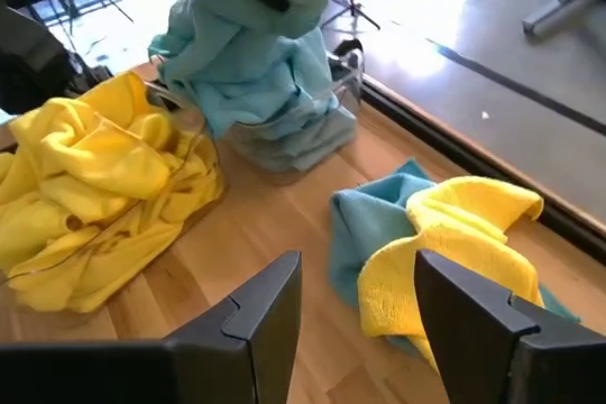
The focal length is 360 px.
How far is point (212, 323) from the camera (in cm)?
6.3
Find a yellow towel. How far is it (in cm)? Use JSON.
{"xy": [86, 200], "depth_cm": 32.8}
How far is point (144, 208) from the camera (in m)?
0.360
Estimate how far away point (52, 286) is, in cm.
32.2
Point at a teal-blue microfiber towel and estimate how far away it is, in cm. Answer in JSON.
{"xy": [370, 222], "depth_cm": 33.6}
